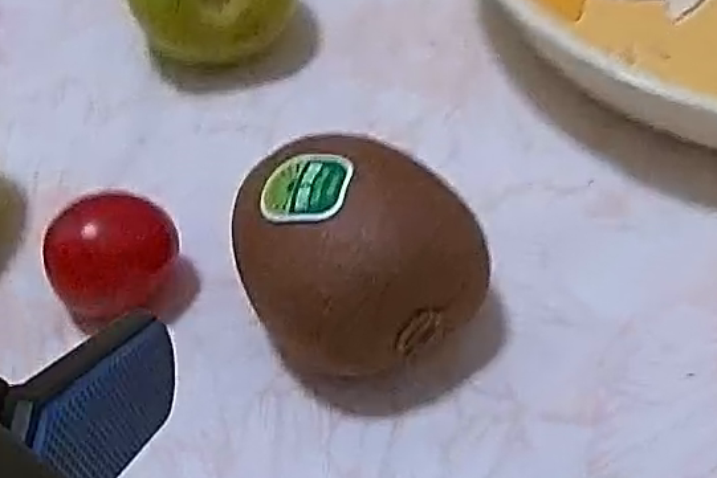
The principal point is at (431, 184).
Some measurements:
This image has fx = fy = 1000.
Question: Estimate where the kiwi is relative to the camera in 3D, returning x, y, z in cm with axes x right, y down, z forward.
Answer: [-2.0, 3.4, 19.9]

